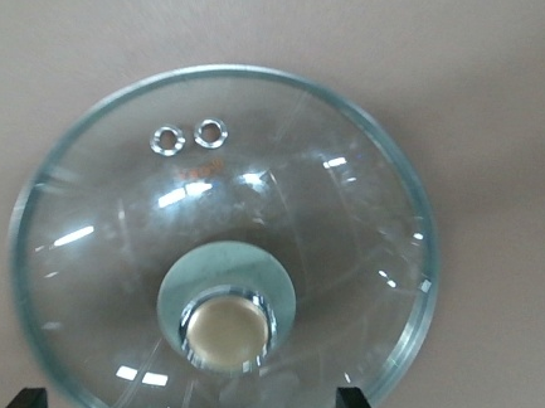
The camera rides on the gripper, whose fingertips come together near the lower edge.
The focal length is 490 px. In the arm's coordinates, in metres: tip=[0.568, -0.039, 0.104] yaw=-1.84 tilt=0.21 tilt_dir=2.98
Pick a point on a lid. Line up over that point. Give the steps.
Lid: pixel (220, 197)
Spot straight below the gripper: (197, 314)
Error right in the image ≈ 0.013 m
Error up in the image ≈ 0.040 m
Image right, in the arm's axes = (cos(yaw), sin(yaw)) = (cos(-1.84), sin(-1.84)) = (-0.266, -0.964)
Image up, in the arm's axes = (-sin(yaw), cos(yaw)) = (0.964, -0.266)
Move = error right · image right + error up · image up = 0.013 · (-0.266, -0.964) + 0.040 · (0.964, -0.266) = (0.035, -0.023) m
New position = tip + move = (0.568, -0.039) + (0.035, -0.023) = (0.603, -0.062) m
Distance to move = √(0.035² + (-0.023)²) = 0.042 m
Already lined up (within 0.02 m)? 0.042 ≥ 0.02, so no
